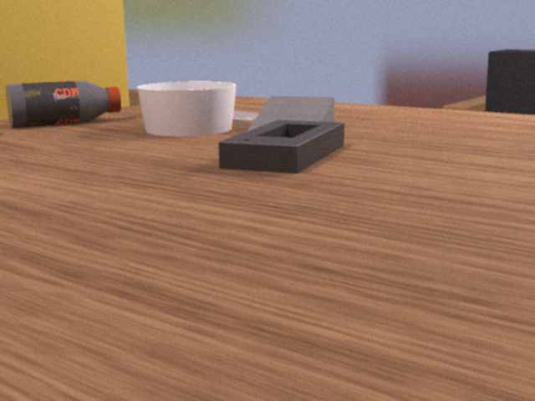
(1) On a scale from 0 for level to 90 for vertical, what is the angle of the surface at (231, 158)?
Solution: 90 degrees.
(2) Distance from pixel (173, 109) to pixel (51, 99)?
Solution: 166 mm.
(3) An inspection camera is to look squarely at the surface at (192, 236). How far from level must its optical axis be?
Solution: 90 degrees.
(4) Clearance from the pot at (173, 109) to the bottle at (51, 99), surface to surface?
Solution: 63 mm.
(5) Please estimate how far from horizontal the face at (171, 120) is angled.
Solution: 82 degrees.
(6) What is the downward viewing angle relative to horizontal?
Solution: 14 degrees.
